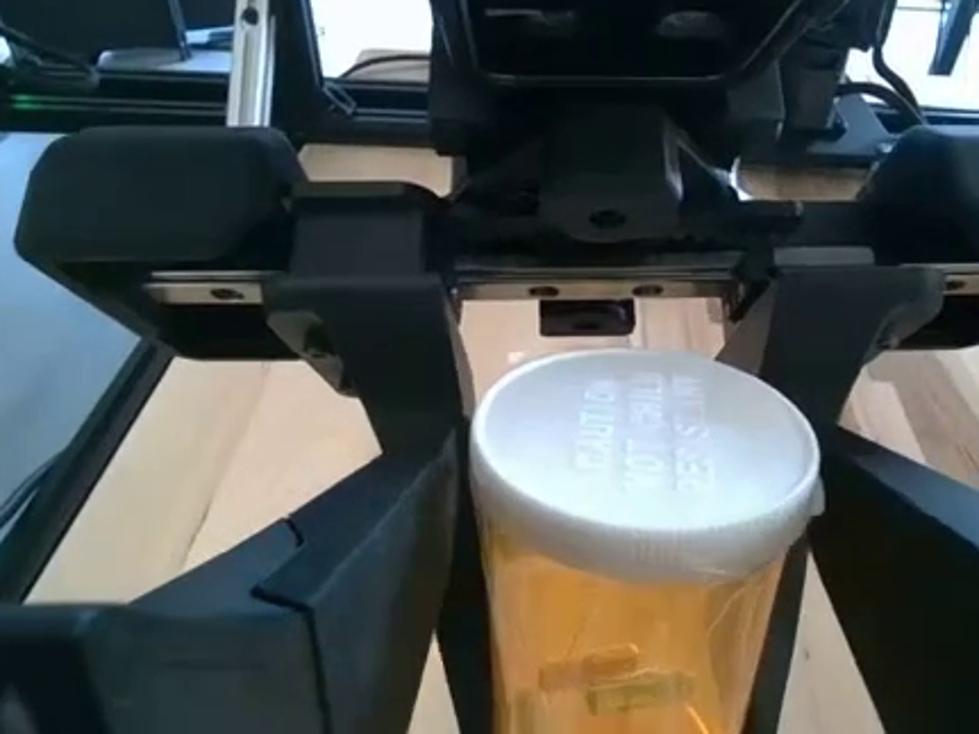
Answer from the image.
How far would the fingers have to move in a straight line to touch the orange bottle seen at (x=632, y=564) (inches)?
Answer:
1.1 in.
